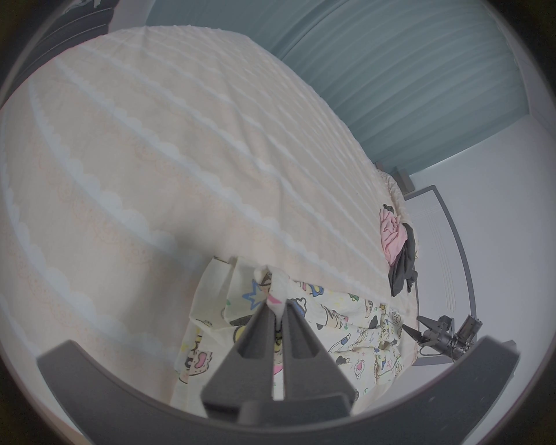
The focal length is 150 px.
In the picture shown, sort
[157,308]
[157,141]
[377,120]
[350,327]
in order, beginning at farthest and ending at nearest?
[377,120], [350,327], [157,141], [157,308]

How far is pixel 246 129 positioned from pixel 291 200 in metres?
0.134

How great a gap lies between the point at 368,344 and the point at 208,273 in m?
0.305

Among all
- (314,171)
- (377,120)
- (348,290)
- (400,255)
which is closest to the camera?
(348,290)

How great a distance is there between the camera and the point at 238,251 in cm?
14.4

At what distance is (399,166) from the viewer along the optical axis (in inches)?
53.80

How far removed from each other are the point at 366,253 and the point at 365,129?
1337mm

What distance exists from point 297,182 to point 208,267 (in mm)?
191

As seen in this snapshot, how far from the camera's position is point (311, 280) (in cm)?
19.5

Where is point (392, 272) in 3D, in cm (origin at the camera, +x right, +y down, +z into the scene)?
(42.1, 18.4, 45.1)

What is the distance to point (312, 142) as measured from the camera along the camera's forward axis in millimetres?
357

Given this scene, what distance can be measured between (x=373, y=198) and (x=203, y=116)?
69.6 centimetres

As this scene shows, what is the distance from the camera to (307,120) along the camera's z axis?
1.329ft

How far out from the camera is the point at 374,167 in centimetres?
101.4

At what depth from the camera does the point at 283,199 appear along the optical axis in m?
0.210

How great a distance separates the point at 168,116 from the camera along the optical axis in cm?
13.4

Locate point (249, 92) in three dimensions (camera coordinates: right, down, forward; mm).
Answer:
(-62, -280, 260)

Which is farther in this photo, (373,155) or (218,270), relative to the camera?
(373,155)

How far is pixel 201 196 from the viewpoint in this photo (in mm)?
137

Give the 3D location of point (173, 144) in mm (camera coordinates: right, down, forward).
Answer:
(-113, -84, 130)

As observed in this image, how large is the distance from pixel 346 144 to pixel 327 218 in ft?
1.865

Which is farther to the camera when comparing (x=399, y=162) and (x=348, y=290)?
(x=399, y=162)

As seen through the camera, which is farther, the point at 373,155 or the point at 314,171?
the point at 373,155
